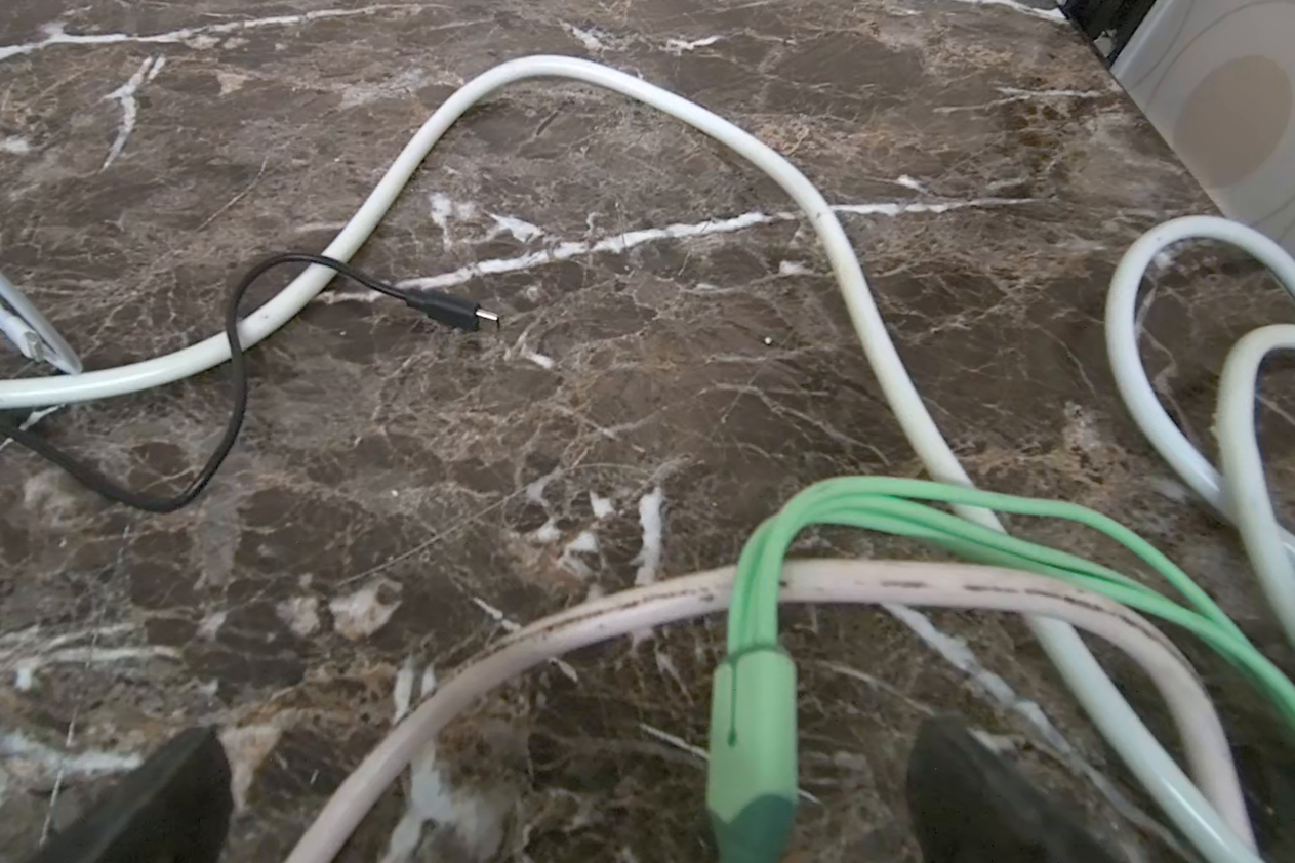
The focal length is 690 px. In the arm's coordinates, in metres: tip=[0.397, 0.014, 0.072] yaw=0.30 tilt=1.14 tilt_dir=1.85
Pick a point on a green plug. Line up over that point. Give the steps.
Green plug: pixel (751, 753)
Spot straight below the gripper: (552, 824)
Gap right in the image ≈ 0.027 m
Gap up in the image ≈ 0.001 m
Image right, in the arm's axes = (cos(yaw), sin(yaw)) = (cos(0.30), sin(0.30)) = (0.955, 0.296)
Image up, in the arm's axes = (-sin(yaw), cos(yaw)) = (-0.296, 0.955)
Move = gap right · image right + gap up · image up = 0.027 · (0.955, 0.296) + 0.001 · (-0.296, 0.955) = (0.025, 0.009) m
Target = tip + move = (0.397, 0.014) + (0.025, 0.009) = (0.422, 0.023) m
Length of the move = √(0.025² + 0.009²) = 0.027 m
Lined up to begin with (within 0.02 m)? 0.027 ≥ 0.02, so no
